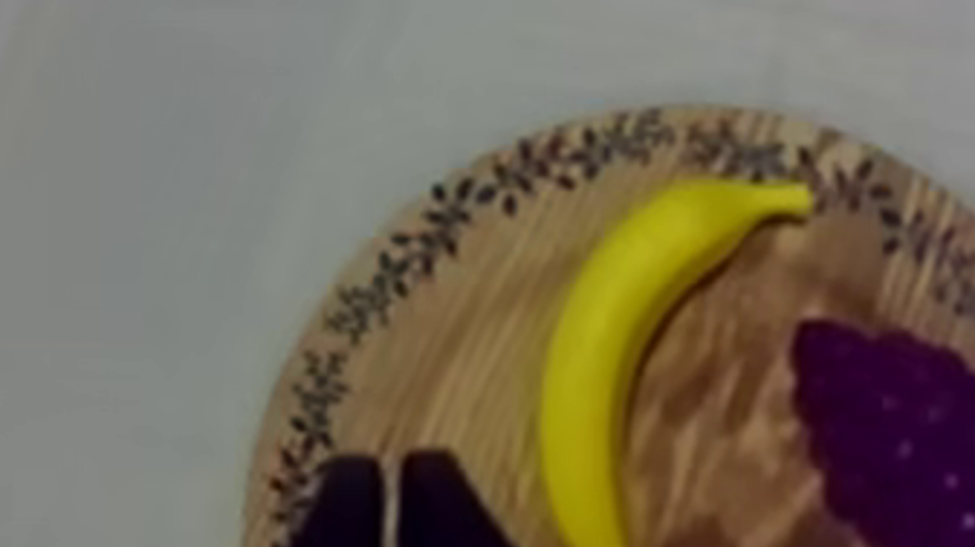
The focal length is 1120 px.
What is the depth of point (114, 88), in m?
0.534
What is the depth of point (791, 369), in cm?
38.8
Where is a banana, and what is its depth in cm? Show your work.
Location: (672, 238)
Edge pixels: (556, 522), (724, 179)
Span in the image = sqrt((724 - 556)^2 + (522 - 179)^2) = 382 px
Real span: about 13.6 cm
Distance = focal length * real span / span in the image = 1120 * 13.6 / 382 = 39.9 cm
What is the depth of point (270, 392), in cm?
46.1
